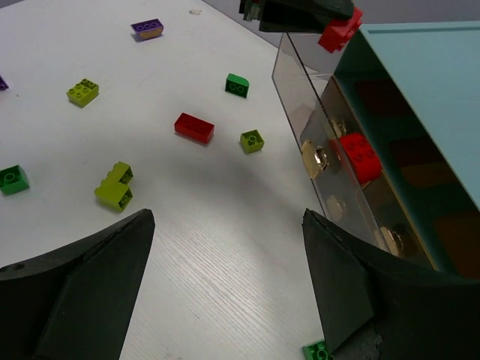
If the gripper moved sideways into the red lego located at (339,31), which side of the gripper, right or left, would lead into the contact, as the camera sees it? Right
Using only one horizontal arrow key, which one, left or right, walks a crosshair from the small dark green cube located at (13,181) onto the red lego located at (339,31)? Right
If the gripper pushed the small dark green cube located at (13,181) sideways away from itself, which way would the small dark green cube located at (13,181) slide, left or right, from the camera's view? Left
To bring the camera into contact with one of the red lego located at (339,31) or the small dark green cube located at (13,181), which needs less travel? The red lego
Sorting objects by depth in ascending order, with depth measured from the camera, which comes last, the red lego located at (339,31) or the small dark green cube located at (13,181)? The small dark green cube
Taking image rows numbered from the top, is the row of the red lego located at (339,31) minus the row of the small dark green cube located at (13,181) positive or negative? Negative
